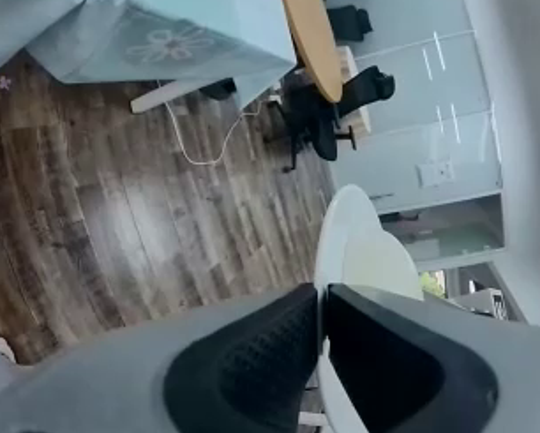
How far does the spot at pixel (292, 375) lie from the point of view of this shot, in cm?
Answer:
10.0
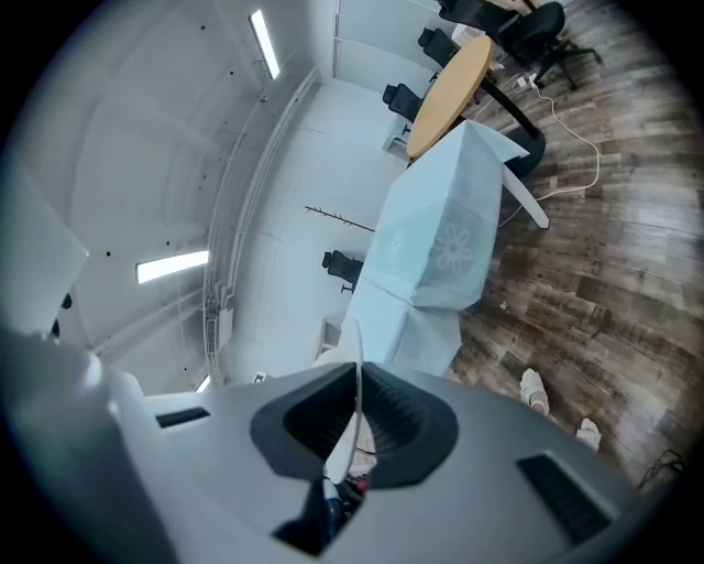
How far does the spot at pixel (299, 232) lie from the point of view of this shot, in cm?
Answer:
329.6
